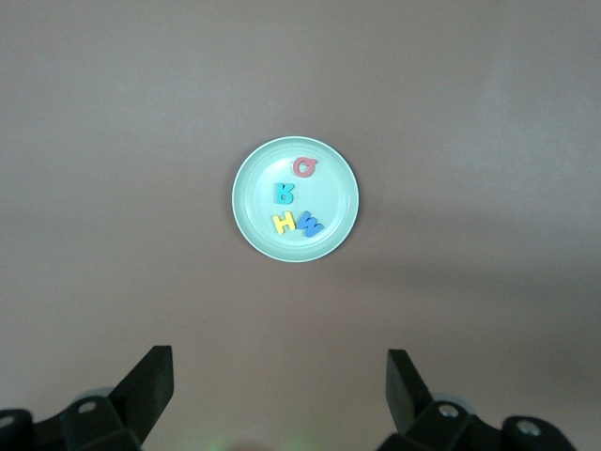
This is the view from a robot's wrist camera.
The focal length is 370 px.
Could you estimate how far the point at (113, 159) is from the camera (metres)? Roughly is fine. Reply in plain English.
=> The point at (113, 159) appears at a camera distance of 0.59 metres.
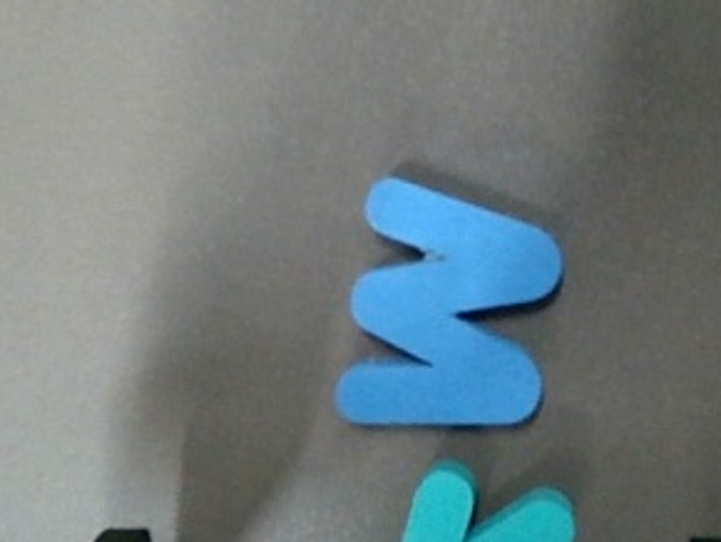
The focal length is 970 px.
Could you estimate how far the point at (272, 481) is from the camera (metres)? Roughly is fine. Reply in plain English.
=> The point at (272, 481) appears at a camera distance of 0.16 metres.
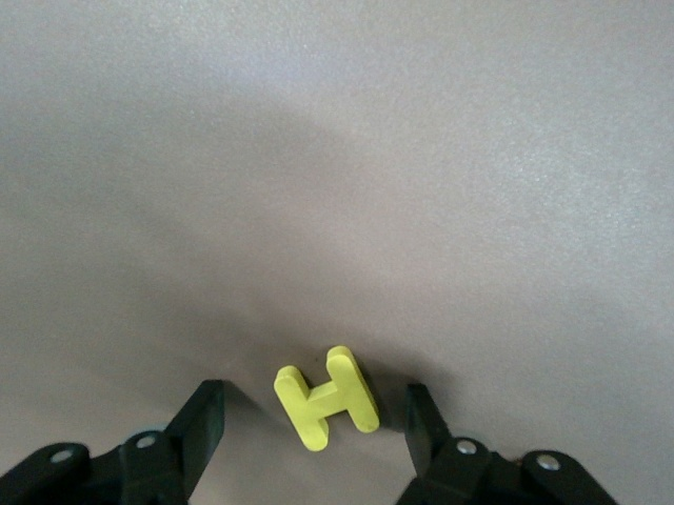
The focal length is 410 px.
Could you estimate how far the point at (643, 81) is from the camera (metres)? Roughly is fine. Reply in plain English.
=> The point at (643, 81) appears at a camera distance of 0.12 metres.
